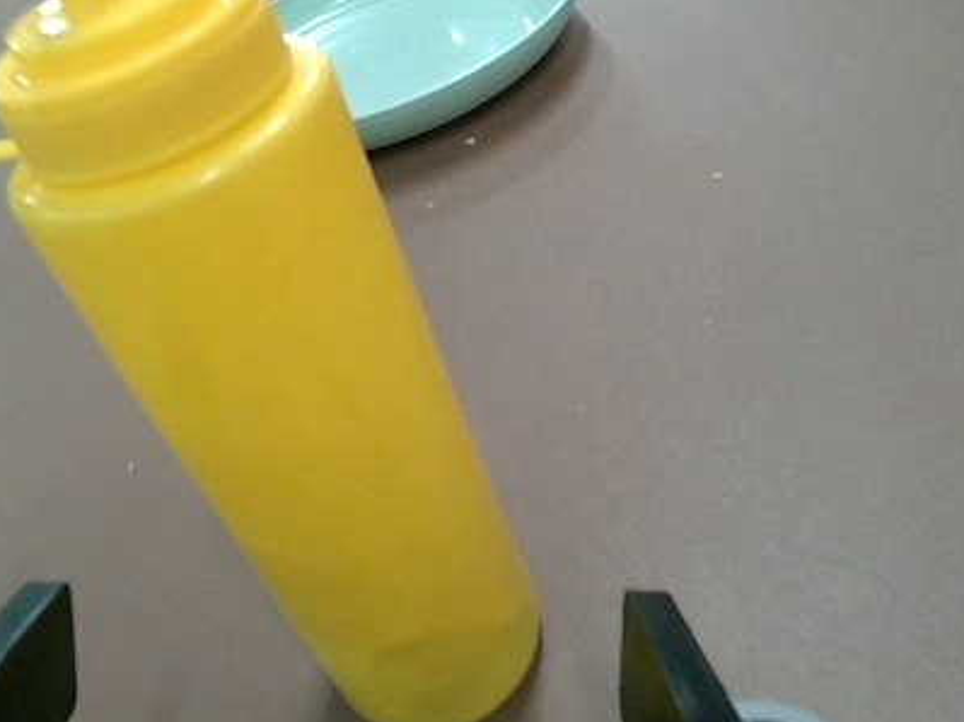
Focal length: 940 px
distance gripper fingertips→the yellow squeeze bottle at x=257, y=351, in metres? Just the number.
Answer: 0.062
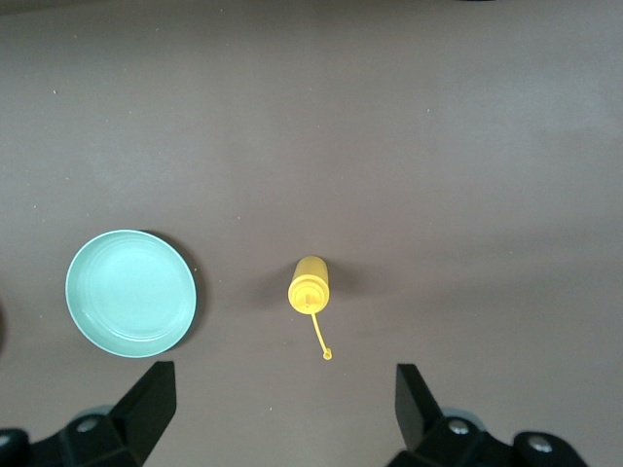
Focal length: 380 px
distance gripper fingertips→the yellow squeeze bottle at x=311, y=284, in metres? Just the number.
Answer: 0.264
